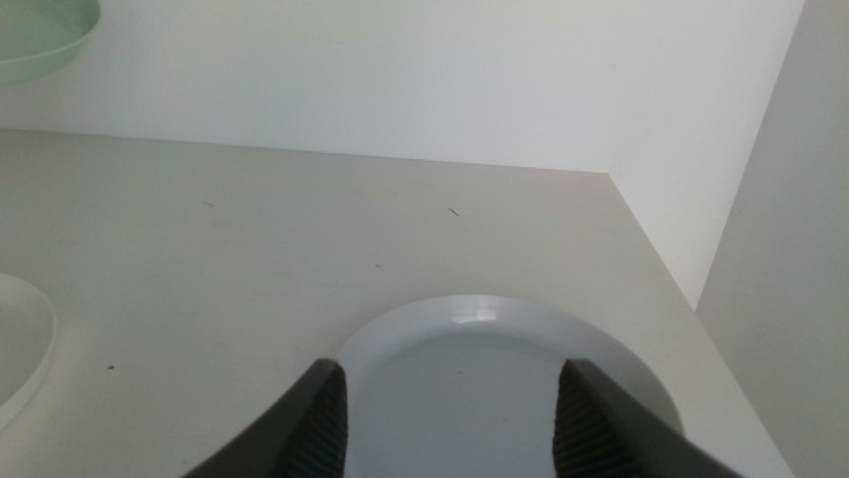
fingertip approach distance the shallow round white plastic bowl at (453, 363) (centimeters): 21.1
